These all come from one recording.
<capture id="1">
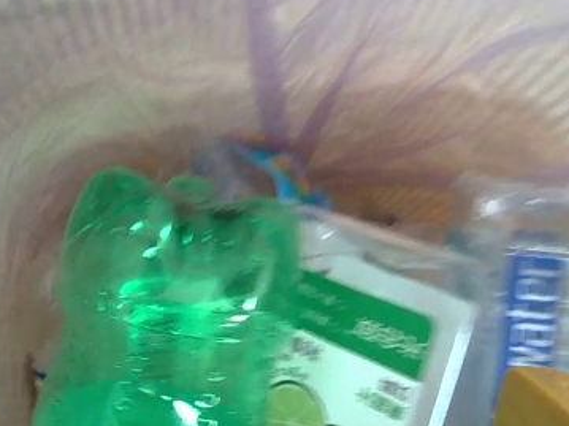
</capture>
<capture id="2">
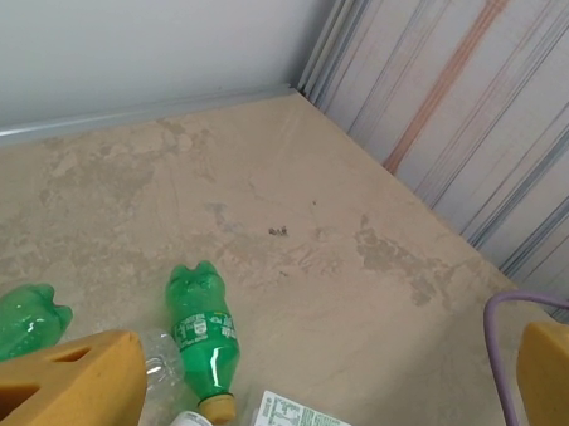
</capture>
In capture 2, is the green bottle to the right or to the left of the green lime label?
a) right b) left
b
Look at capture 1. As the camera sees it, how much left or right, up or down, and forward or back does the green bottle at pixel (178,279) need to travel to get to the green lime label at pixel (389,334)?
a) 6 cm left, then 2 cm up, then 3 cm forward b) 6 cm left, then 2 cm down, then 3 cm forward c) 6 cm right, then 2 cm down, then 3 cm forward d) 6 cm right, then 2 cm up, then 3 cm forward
c
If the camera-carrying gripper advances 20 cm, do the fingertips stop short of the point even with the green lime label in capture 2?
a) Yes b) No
a
